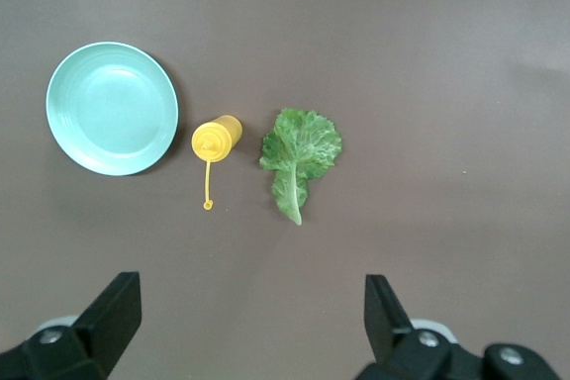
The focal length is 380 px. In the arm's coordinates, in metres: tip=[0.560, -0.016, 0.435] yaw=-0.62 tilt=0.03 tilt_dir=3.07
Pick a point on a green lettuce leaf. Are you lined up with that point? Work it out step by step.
Green lettuce leaf: pixel (302, 146)
Where the gripper would land: (277, 147)
Gap right in the picture ≈ 0.037 m
Gap up in the picture ≈ 0.002 m
Picture right, in the arm's axes = (cos(yaw), sin(yaw)) = (cos(-0.62), sin(-0.62)) = (0.814, -0.581)
Picture up, in the arm's axes = (-sin(yaw), cos(yaw)) = (0.581, 0.814)
Move = gap right × picture right + gap up × picture up = 0.037 × (0.814, -0.581) + 0.002 × (0.581, 0.814) = (0.031, -0.020) m
Goal = tip + move = (0.560, -0.016) + (0.031, -0.020) = (0.591, -0.036) m
Distance to move = √(0.031² + (-0.020)²) = 0.037 m
Lined up (within 0.02 m)? 0.037 ≥ 0.02, so no
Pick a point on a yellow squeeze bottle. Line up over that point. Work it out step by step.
Yellow squeeze bottle: pixel (216, 137)
Where the gripper would land: (277, 147)
Gap right in the picture ≈ -0.068 m
Gap up in the picture ≈ 0.032 m
Picture right, in the arm's axes = (cos(yaw), sin(yaw)) = (cos(-0.62), sin(-0.62)) = (0.814, -0.581)
Picture up, in the arm's axes = (-sin(yaw), cos(yaw)) = (0.581, 0.814)
Move = gap right × picture right + gap up × picture up = -0.068 × (0.814, -0.581) + 0.032 × (0.581, 0.814) = (-0.037, 0.066) m
Goal = tip + move = (0.560, -0.016) + (-0.037, 0.066) = (0.523, 0.050) m
Distance to move = √((-0.037)² + 0.066²) = 0.076 m
Lined up before the move (within 0.02 m)? 0.076 ≥ 0.02, so no
